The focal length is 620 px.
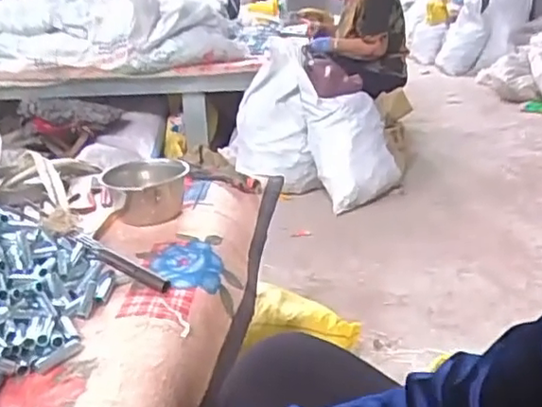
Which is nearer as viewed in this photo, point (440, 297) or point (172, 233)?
point (172, 233)

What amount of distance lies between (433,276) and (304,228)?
0.509 m

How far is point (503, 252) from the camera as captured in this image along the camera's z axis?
194.9 cm

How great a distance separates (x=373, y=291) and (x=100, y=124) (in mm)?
1421

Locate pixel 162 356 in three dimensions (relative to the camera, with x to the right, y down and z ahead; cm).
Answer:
(-9.7, 13.6, 54.7)

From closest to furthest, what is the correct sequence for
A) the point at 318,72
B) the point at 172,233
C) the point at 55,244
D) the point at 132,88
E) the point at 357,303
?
the point at 55,244 → the point at 172,233 → the point at 357,303 → the point at 318,72 → the point at 132,88

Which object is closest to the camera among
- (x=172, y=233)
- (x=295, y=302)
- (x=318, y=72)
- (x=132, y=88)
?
(x=172, y=233)

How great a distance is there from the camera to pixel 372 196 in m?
2.357

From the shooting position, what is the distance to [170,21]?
8.894 feet

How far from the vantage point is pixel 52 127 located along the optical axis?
246.8 centimetres

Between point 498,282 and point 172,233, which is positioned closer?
point 172,233

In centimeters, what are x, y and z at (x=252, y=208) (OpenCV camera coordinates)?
(-2.9, 0.8, 95.7)

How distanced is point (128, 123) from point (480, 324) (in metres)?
1.741

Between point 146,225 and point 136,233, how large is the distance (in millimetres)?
26

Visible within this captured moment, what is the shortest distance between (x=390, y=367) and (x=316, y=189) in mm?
1163

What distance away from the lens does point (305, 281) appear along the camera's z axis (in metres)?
1.846

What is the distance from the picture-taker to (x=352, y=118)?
2.388m

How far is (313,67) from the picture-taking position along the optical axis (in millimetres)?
2359

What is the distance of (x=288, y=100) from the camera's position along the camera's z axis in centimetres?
236.2

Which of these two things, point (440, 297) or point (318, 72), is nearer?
point (440, 297)

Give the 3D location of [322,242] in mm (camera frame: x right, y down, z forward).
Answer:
(167, 129, 2035)

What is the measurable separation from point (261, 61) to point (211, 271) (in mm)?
1972

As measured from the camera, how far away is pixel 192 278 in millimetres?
692
